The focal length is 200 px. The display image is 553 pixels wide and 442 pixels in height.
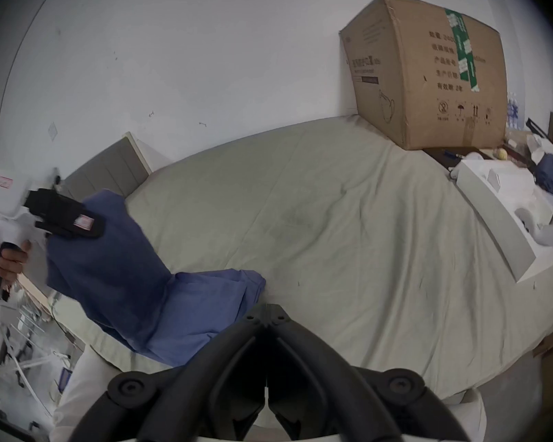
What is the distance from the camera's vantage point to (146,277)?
24.5cm

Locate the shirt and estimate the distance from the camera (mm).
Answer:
[191, 309], 248 mm

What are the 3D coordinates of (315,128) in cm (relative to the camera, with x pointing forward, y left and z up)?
(87.2, -19.1, 44.8)

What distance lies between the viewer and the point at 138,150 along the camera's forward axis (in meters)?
1.18

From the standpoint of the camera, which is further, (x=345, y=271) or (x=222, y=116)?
(x=222, y=116)

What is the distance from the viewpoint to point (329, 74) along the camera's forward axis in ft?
2.80

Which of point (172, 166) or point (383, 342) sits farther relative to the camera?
point (172, 166)

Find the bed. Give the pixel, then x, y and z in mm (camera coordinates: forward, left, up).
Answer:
(362,227), at (324, -152, -11)

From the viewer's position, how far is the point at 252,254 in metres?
0.35

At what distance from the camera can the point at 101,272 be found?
17.1 centimetres

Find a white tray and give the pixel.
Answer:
(505, 237)

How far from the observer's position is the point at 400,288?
0.22m

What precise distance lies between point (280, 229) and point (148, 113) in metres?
1.33

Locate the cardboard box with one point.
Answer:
(425, 77)

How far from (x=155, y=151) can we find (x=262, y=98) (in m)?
0.87

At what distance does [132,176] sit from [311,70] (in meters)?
1.33

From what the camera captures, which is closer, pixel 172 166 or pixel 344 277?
pixel 344 277

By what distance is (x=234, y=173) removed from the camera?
67.0cm

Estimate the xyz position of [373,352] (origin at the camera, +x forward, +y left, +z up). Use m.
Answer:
(0.174, -0.113, -0.149)

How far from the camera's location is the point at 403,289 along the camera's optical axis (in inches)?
8.58

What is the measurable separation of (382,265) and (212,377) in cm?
27.6
